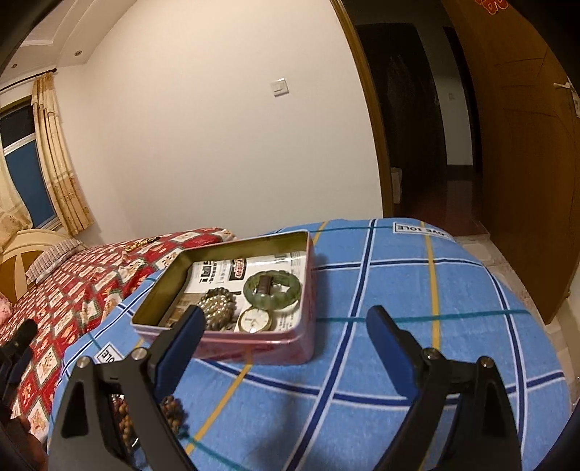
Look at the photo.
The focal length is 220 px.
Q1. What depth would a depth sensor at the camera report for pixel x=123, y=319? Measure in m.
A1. 0.26 meters.

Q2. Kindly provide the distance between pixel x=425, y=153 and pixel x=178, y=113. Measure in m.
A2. 2.65 meters.

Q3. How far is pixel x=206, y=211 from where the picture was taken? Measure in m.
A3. 1.58 meters.

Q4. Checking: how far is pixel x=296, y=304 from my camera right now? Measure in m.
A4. 0.23 meters.

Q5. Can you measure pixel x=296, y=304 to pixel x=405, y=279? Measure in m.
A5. 0.12 meters.

